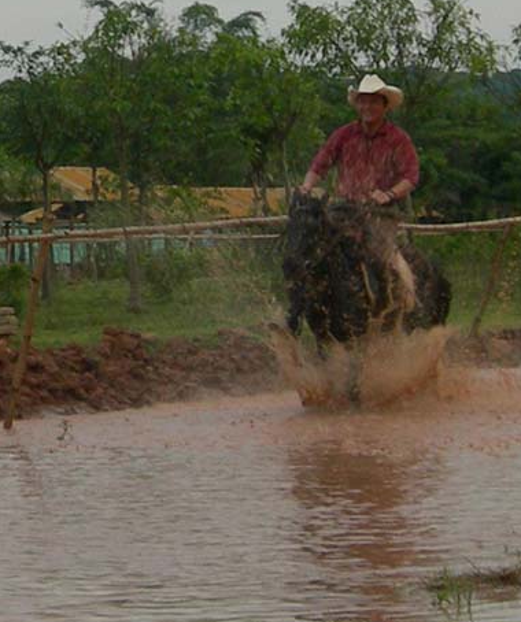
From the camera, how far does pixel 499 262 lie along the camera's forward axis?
15.9 metres

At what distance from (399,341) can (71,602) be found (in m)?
6.23

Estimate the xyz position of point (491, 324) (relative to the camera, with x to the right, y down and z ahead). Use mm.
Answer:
(2189, 123, 19258)

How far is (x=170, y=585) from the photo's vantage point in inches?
287

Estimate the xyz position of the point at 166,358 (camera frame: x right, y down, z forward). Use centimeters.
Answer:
(-72, 36, 1562)

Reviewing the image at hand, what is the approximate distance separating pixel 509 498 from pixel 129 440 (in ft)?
11.2

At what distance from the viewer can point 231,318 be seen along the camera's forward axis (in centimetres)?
1525

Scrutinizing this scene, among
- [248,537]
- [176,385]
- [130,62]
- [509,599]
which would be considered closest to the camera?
[509,599]

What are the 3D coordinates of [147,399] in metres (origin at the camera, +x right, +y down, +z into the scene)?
(-0.81, 0.63, 14.54)

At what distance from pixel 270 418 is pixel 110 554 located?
5190 millimetres

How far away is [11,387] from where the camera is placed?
12870mm

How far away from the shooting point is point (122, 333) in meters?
15.6

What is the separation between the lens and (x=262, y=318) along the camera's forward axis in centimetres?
1456

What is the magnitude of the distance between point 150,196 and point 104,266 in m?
1.44

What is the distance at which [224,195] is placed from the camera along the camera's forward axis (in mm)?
33151

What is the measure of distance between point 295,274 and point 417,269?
36.6 inches

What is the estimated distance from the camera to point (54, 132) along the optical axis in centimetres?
2472

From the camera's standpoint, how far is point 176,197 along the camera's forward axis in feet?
83.9

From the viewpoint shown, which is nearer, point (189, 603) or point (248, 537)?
point (189, 603)

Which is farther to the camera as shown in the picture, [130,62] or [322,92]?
[322,92]

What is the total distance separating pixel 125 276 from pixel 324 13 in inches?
269

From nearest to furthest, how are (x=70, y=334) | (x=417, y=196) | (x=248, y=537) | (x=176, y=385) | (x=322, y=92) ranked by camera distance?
(x=248, y=537), (x=176, y=385), (x=70, y=334), (x=322, y=92), (x=417, y=196)

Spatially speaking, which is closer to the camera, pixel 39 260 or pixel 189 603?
pixel 189 603
